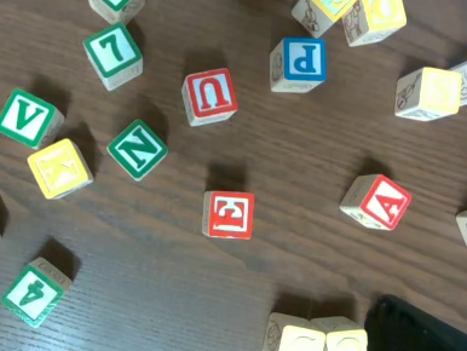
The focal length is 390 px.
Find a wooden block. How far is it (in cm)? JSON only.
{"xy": [114, 52], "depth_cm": 25.8}
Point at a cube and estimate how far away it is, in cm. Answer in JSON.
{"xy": [41, 286], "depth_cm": 24.7}
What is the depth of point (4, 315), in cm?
27.3
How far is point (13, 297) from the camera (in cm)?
24.5
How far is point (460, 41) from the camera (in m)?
0.313
